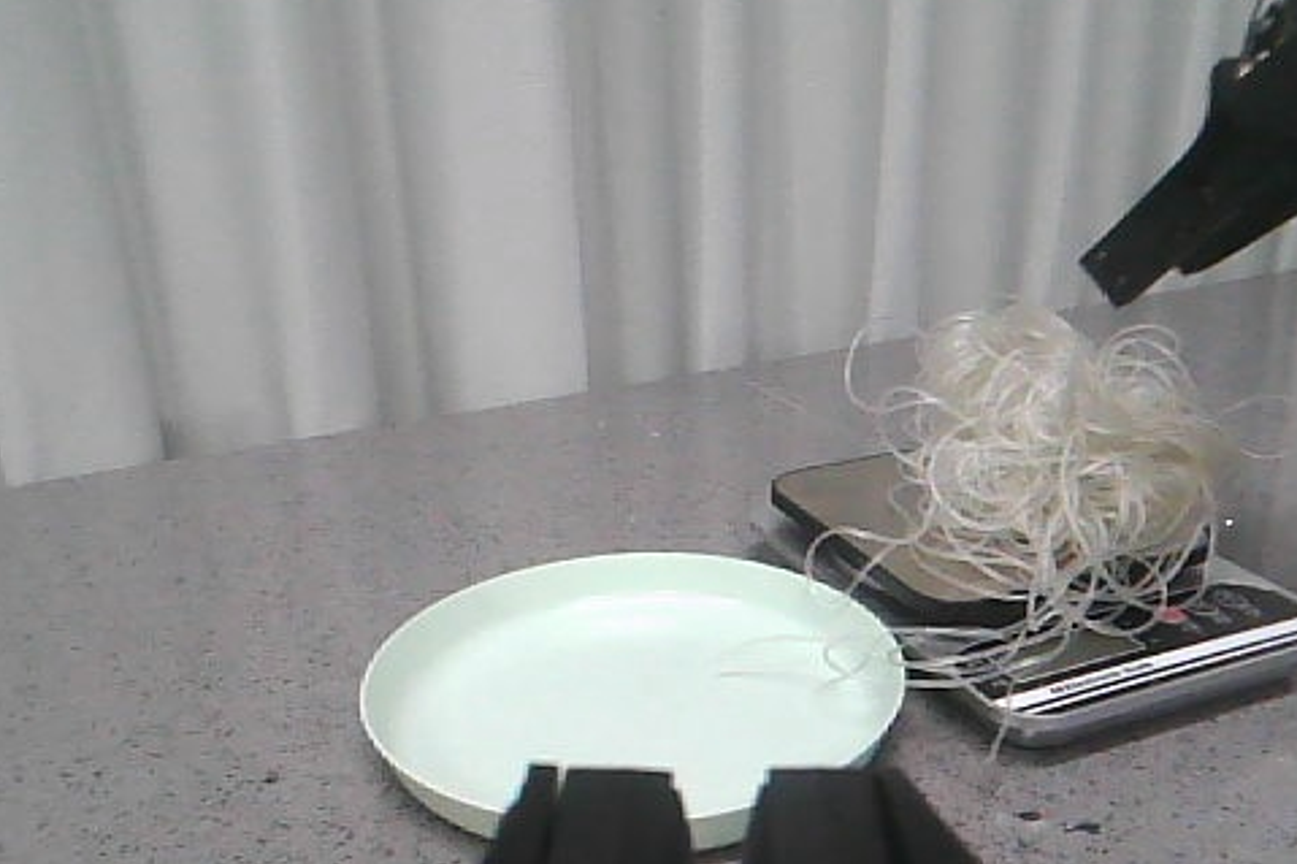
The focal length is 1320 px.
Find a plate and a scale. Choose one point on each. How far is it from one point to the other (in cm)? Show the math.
Plate: pixel (710, 670), depth ≈ 48.6 cm
Scale: pixel (1236, 629), depth ≈ 47.4 cm
Offset in the image plane ≈ 18.8 cm
Depth offset = 48.6 − 47.4 = 1.2 cm
Total distance = √(offset in the image plane² + depth offset²) = √(18.8² + 1.2²) = 18.8 cm
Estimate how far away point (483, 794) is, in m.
0.42
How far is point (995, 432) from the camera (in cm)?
49.5
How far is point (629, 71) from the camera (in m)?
0.80
